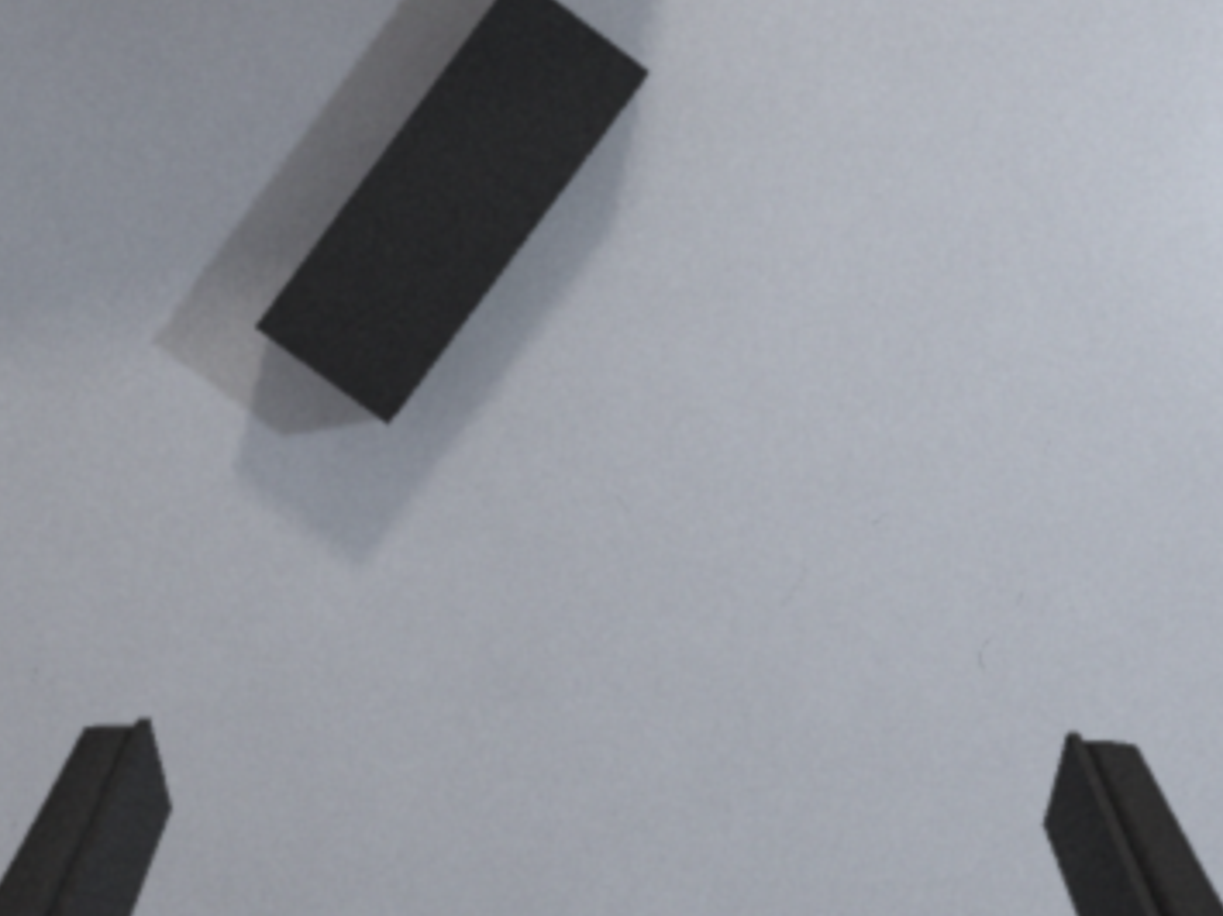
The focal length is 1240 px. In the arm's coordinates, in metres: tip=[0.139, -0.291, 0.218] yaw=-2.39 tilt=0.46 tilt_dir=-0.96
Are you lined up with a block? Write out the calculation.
Block: pixel (453, 198)
Going straight down, the gripper lands at: (556, 500)
Offset right in the image ≈ -0.026 m
Offset up in the image ≈ 0.080 m
Image right, in the arm's axes = (cos(yaw), sin(yaw)) = (cos(-2.39), sin(-2.39)) = (-0.731, -0.683)
Image up, in the arm's axes = (-sin(yaw), cos(yaw)) = (0.683, -0.731)
Move = offset right * image right + offset up * image up = -0.026 * (-0.731, -0.683) + 0.080 * (0.683, -0.731) = (0.074, -0.041) m
Goal = tip + move = (0.139, -0.291) + (0.074, -0.041) = (0.213, -0.332) m
Length of the move = sqrt(0.074^2 + (-0.041)^2) = 0.085 m
Lined up (within 0.02 m)? 0.085 >= 0.02, so no
